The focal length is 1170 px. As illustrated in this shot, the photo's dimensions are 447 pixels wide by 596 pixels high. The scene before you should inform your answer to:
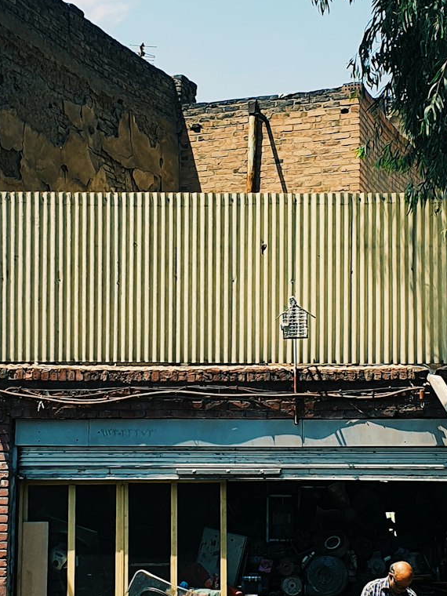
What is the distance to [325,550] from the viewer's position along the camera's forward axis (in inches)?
476

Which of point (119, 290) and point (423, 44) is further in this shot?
point (119, 290)

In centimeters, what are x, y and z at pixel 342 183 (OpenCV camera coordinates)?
(205, -197, 2051)

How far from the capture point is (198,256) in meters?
11.9

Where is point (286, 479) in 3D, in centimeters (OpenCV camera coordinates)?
(62, 179, 1153)

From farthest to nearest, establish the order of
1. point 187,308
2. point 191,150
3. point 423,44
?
point 191,150, point 187,308, point 423,44

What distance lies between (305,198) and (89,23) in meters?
6.18

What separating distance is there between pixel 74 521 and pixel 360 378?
320 cm

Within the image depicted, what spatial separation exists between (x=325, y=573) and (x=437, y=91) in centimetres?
499

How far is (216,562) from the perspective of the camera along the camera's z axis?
11.7m

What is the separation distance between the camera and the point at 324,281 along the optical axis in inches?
467

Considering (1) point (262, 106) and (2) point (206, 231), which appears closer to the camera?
(2) point (206, 231)

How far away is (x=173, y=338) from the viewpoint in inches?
464

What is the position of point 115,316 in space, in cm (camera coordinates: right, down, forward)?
(-109, 19, 1182)

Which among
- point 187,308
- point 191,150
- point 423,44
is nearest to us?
point 423,44

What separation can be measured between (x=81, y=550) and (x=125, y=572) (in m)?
0.50

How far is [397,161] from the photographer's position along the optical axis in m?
11.9

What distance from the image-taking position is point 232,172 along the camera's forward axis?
20977 millimetres

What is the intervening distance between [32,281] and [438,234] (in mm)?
4114

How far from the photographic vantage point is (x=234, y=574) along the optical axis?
38.9 feet

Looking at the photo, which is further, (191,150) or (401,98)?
(191,150)

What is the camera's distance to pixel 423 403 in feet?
37.6

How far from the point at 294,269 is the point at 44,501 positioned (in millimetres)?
3446
